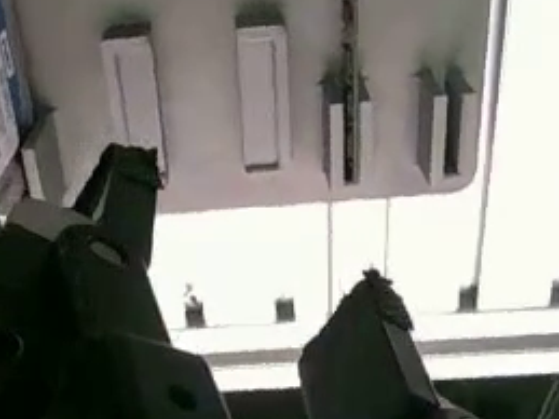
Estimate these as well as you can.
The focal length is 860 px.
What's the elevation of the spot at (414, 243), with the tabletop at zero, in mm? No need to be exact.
Its height is 0mm.
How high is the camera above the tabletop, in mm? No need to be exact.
The camera is at 319mm.
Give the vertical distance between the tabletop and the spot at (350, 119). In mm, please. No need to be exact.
It's 28mm up.
